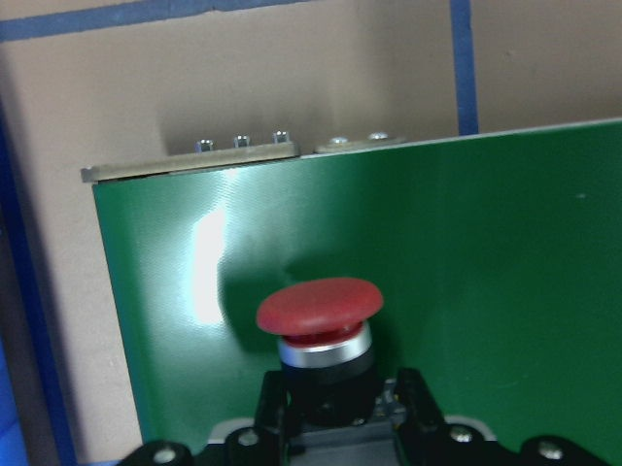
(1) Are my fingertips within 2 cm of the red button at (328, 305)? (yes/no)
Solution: No
